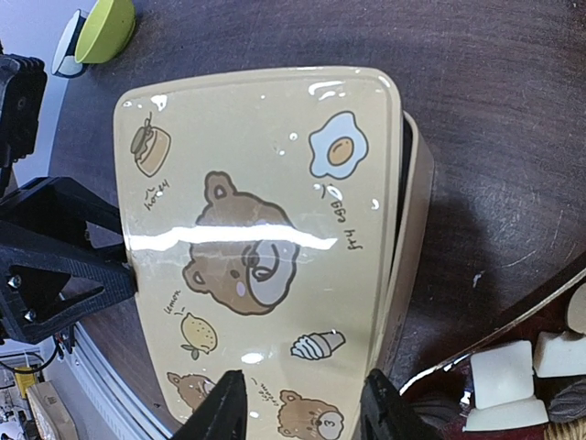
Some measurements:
- The bear-picture lid is the target. How far do I shift sideways and vertically to align?
- Left by 1.6 cm; up by 3.7 cm.
- Determine if the end effector, advanced 1.4 cm along its pointing direction, would still be short of the bear-picture lid. Reply YES or NO.
- YES.
